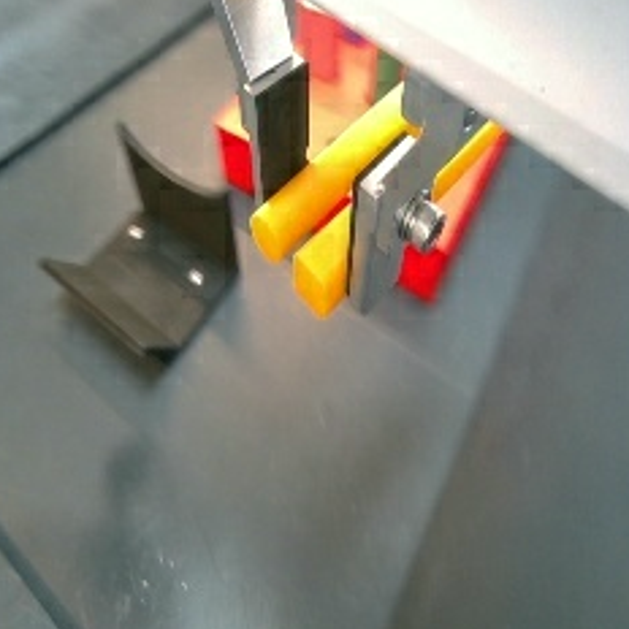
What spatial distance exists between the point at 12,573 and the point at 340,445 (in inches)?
8.38

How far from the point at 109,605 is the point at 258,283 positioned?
0.685 ft

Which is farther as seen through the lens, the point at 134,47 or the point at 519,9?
the point at 134,47

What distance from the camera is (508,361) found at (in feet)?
1.024

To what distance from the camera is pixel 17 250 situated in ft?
1.266

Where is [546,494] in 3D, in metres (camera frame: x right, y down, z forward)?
(0.123, 0.072, 0.225)

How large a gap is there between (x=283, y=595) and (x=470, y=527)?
0.377ft

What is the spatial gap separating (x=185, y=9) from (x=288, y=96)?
1.811 ft

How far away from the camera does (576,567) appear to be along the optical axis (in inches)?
7.69

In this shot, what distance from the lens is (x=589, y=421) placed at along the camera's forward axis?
9.33 inches

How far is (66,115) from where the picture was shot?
0.481 metres

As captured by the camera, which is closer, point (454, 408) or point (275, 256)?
point (275, 256)

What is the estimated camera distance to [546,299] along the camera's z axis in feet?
1.073

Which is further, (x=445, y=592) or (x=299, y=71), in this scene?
(x=445, y=592)

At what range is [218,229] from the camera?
345 mm

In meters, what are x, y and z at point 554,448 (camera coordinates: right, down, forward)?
(0.135, 0.057, 0.240)

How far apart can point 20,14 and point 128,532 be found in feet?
1.496

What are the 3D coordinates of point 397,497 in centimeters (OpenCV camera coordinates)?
(5.5, 9.2, 28.3)

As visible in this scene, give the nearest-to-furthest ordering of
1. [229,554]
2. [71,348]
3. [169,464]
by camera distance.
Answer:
[229,554]
[169,464]
[71,348]

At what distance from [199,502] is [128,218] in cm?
23.2

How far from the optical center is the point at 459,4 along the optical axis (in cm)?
6.5

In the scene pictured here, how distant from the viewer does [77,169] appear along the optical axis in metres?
0.443

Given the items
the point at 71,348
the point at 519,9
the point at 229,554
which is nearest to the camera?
the point at 519,9
